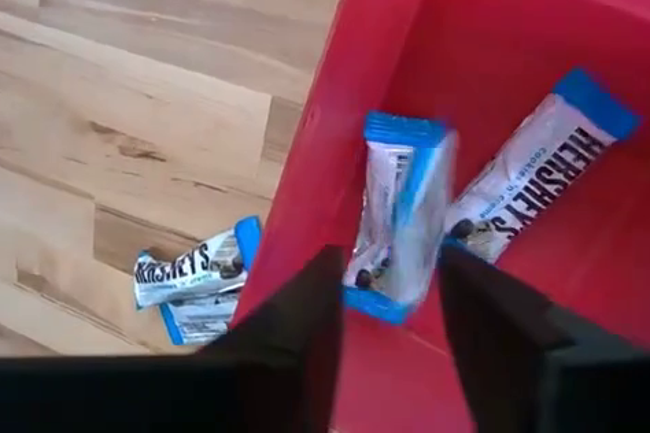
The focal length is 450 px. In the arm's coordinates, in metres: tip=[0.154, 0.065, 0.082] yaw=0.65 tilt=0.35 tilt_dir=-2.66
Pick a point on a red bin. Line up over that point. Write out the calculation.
Red bin: at (621, 200)
Spot straight below the gripper: (438, 193)
Error right in the image ≈ 0.066 m
Error up in the image ≈ -0.007 m
Image right, in the arm's axes = (cos(yaw), sin(yaw)) = (cos(0.65), sin(0.65)) = (0.796, 0.605)
Image up, in the arm's axes = (-sin(yaw), cos(yaw)) = (-0.605, 0.796)
Move = error right * image right + error up * image up = 0.066 * (0.796, 0.605) + (-0.007) * (-0.605, 0.796) = (0.057, 0.034) m
New position = tip + move = (0.154, 0.065) + (0.057, 0.034) = (0.211, 0.099) m
Length of the move = sqrt(0.057^2 + 0.034^2) = 0.066 m
Lined up before the move (within 0.02 m)? 0.066 >= 0.02, so no
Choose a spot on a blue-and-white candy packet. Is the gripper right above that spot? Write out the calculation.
Blue-and-white candy packet: at (398, 214)
Spot straight below the gripper: (438, 193)
Error right in the image ≈ -0.014 m
Error up in the image ≈ -0.008 m
Image right, in the arm's axes = (cos(yaw), sin(yaw)) = (cos(0.65), sin(0.65)) = (0.796, 0.605)
Image up, in the arm's axes = (-sin(yaw), cos(yaw)) = (-0.605, 0.796)
Move = error right * image right + error up * image up = -0.014 * (0.796, 0.605) + (-0.008) * (-0.605, 0.796) = (-0.006, -0.015) m
New position = tip + move = (0.154, 0.065) + (-0.006, -0.015) = (0.148, 0.050) m
Length of the move = sqrt((-0.006)^2 + (-0.015)^2) = 0.016 m
Lined up (within 0.02 m)? 0.016 < 0.02, so yes
